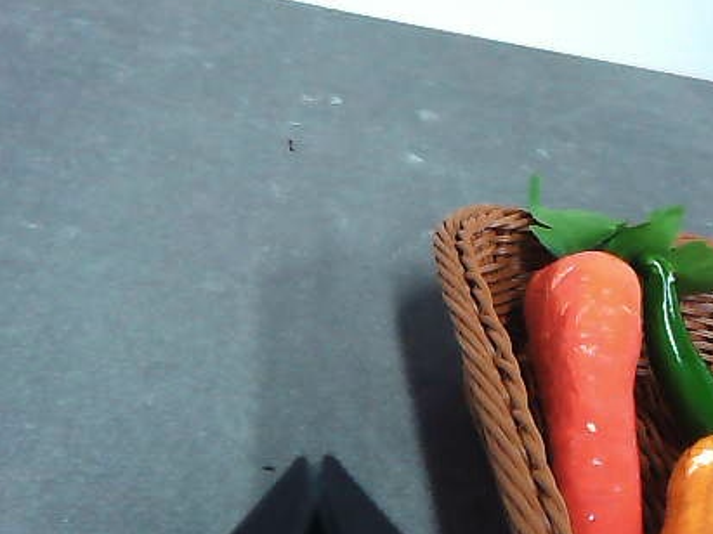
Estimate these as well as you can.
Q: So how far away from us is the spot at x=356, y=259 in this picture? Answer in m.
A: Somewhere near 0.391 m.
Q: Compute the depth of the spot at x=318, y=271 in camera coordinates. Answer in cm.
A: The depth is 37.5 cm.
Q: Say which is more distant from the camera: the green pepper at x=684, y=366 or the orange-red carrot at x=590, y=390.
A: I think the green pepper.
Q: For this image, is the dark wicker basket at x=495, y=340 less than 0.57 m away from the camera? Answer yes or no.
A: yes
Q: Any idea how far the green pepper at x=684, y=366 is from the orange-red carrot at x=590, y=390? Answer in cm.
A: Best guess: 6.1 cm.
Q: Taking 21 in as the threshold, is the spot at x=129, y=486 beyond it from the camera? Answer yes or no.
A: no
